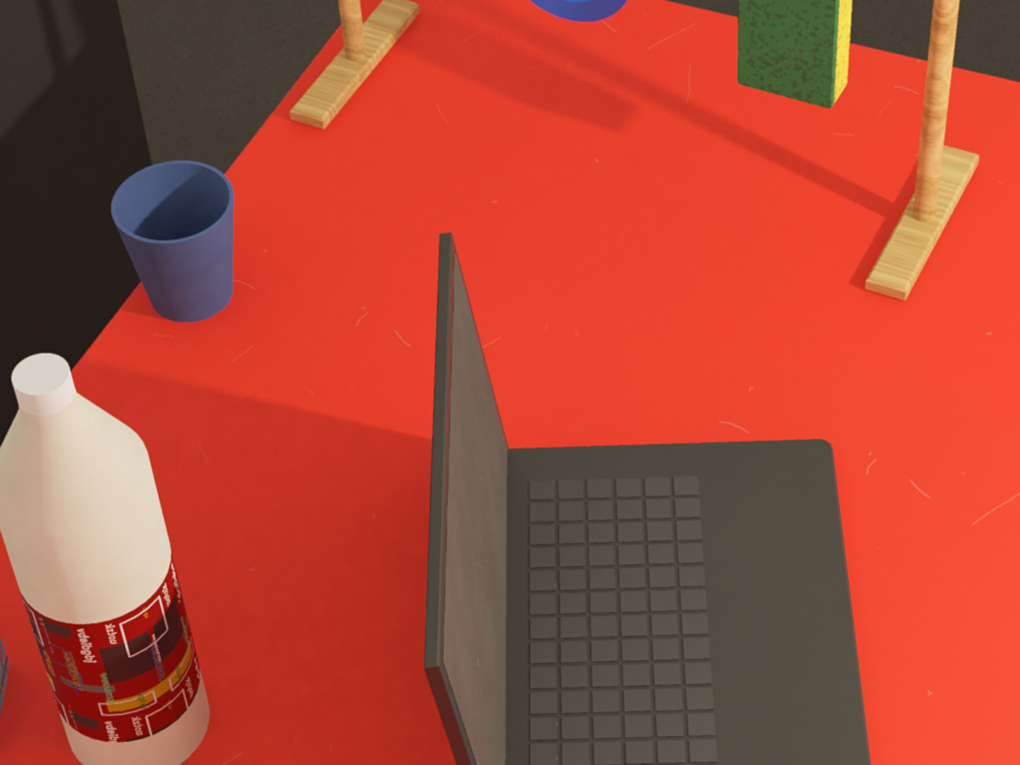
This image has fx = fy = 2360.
The cup, length end to end? A rough figure will do.
=> 11 cm
Quick check: width of the cup? A rough figure will do.
=> 8 cm
What's the camera's distance to the laptop? A rough figure will do.
=> 149 cm
